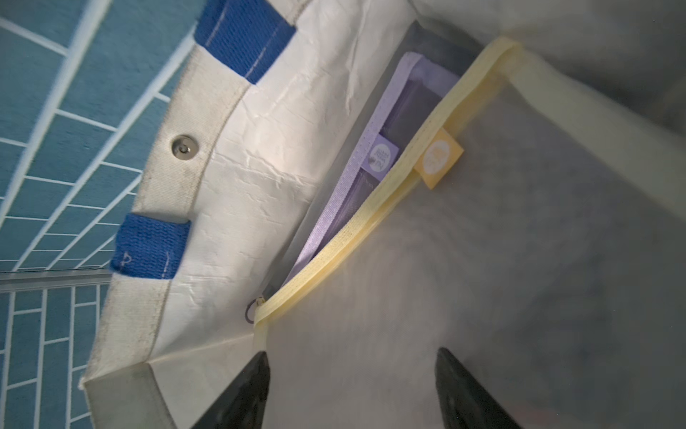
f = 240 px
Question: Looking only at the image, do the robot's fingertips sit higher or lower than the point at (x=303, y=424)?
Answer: higher

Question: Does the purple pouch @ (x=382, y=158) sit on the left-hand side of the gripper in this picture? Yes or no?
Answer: no

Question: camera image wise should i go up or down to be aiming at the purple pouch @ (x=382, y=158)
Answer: up

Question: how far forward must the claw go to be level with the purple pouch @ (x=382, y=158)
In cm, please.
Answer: 7.7

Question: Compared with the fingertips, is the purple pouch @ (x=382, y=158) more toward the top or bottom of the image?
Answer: top

